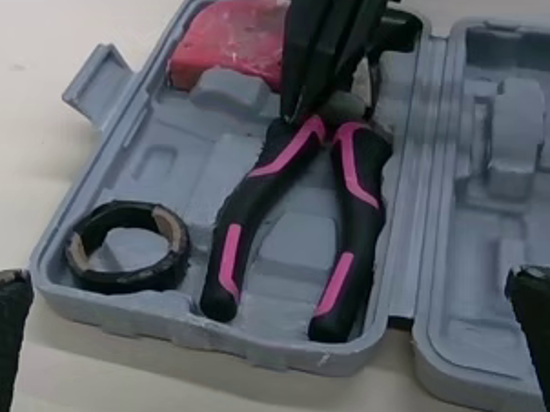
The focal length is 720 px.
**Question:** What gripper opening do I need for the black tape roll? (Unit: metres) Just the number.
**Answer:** 0.043

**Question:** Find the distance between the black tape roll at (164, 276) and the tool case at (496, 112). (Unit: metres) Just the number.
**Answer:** 0.151

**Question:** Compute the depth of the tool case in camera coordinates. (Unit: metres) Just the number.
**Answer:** 0.286

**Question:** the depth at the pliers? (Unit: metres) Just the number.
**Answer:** 0.274

